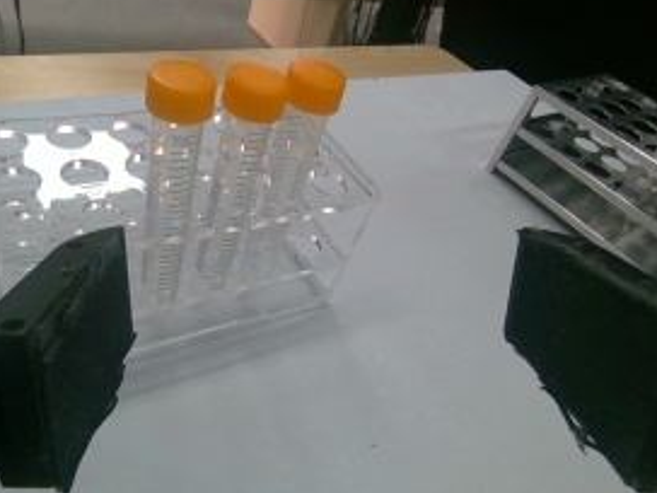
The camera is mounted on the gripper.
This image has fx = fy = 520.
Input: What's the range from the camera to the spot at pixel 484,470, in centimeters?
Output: approximately 23.1 cm
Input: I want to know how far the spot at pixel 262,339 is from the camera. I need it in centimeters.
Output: approximately 24.2 cm
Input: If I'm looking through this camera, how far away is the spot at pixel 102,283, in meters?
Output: approximately 0.079 m
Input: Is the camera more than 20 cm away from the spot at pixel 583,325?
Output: no
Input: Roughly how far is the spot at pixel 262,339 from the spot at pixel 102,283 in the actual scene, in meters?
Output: approximately 0.168 m
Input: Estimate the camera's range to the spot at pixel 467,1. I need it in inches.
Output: approximately 55.4 in
